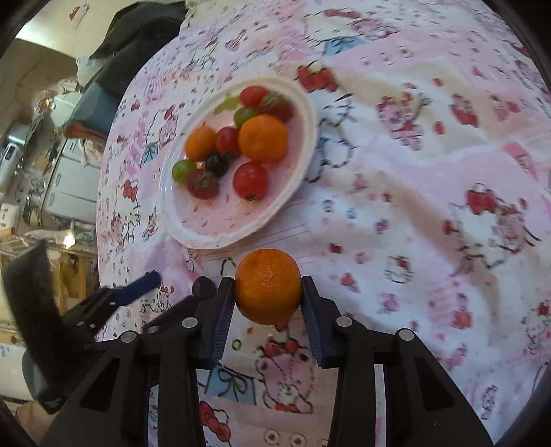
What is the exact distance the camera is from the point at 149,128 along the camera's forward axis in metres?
0.333

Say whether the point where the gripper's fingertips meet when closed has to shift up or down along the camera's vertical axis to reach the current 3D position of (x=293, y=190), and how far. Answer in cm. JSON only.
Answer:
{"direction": "up", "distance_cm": 6.3}

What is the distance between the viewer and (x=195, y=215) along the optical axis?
22.1 centimetres

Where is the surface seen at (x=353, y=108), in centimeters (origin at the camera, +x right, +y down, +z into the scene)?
(7.4, -10.2, 14.9)

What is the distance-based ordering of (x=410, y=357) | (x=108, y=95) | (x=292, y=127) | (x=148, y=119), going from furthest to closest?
(x=108, y=95), (x=148, y=119), (x=292, y=127), (x=410, y=357)

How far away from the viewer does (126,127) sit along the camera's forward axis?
0.357 m

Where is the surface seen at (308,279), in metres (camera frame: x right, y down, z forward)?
(0.023, 0.028, 0.115)

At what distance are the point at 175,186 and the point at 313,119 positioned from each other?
0.179 meters

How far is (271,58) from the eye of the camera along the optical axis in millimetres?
207

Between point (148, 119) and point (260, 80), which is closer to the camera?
point (260, 80)

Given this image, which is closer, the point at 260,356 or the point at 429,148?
the point at 429,148

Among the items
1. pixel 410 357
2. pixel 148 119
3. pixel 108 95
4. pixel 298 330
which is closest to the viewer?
pixel 410 357

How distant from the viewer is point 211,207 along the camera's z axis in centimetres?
22.0

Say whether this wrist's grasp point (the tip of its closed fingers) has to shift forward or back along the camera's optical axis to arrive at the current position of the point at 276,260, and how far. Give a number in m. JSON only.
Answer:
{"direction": "back", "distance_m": 0.019}

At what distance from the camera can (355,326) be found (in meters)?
0.072

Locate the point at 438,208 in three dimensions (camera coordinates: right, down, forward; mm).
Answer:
(100, -12, 93)

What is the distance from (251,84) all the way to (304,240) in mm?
186

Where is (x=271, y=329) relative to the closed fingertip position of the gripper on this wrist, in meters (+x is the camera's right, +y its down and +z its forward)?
(0.002, 0.039, 0.017)

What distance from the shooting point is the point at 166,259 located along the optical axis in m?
0.226

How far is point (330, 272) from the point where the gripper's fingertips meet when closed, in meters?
0.044

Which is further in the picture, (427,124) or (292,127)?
(292,127)

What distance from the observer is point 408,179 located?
4.28 inches

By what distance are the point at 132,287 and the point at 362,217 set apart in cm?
21.4

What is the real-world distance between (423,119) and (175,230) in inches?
9.79

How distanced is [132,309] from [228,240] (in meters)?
0.217

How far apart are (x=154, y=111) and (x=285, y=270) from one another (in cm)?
42.0

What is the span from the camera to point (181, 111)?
280 mm
